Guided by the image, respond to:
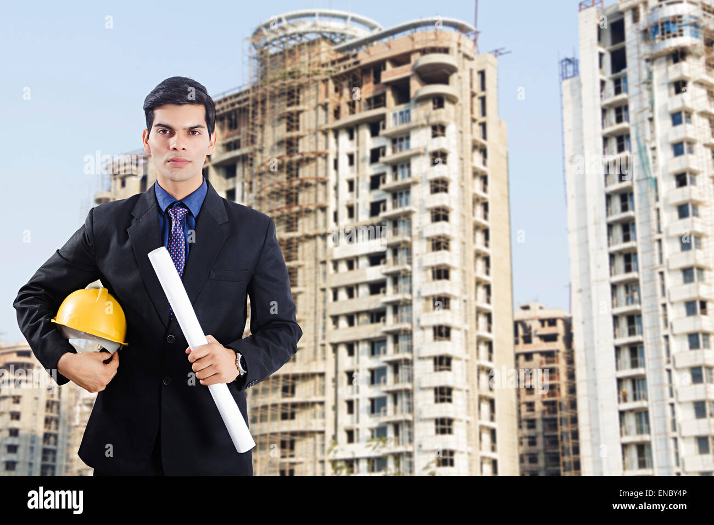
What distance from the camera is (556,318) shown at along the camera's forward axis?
198ft

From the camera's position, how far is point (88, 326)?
6.77 feet

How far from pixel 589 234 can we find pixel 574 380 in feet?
30.2

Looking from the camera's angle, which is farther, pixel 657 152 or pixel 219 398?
pixel 657 152

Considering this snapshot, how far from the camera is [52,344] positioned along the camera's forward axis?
2127mm

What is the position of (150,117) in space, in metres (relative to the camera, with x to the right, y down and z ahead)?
(-0.54, -0.38, 2.34)

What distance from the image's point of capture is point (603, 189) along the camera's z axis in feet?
145

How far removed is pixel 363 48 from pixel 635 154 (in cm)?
1748

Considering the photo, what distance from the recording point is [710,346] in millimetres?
39188

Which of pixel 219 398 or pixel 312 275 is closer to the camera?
pixel 219 398

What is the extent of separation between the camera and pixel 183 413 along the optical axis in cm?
213

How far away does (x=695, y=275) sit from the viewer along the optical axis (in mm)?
39812

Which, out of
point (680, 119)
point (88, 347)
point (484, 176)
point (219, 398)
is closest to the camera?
point (219, 398)

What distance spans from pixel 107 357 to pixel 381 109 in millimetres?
46573

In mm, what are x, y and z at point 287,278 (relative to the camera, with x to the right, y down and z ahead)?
(-181, 41, 2322)

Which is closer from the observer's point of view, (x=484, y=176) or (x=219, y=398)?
(x=219, y=398)

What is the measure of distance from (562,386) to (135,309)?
5174 cm

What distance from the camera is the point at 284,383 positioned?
152 ft

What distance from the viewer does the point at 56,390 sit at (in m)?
57.3

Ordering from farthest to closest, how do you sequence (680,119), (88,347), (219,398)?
(680,119), (88,347), (219,398)

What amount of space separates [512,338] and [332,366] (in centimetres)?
984

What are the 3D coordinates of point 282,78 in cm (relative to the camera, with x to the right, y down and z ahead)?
(-420, -1033, 5000)

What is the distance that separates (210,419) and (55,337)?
422 millimetres
